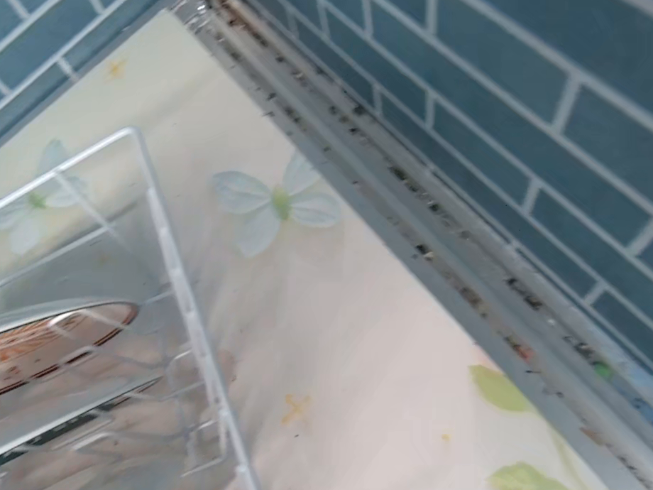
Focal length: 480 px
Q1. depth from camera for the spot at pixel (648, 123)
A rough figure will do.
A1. 0.24 m

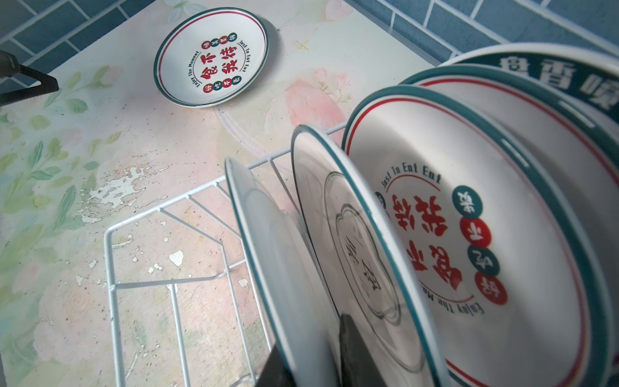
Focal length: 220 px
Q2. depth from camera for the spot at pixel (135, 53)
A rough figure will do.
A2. 0.43 m

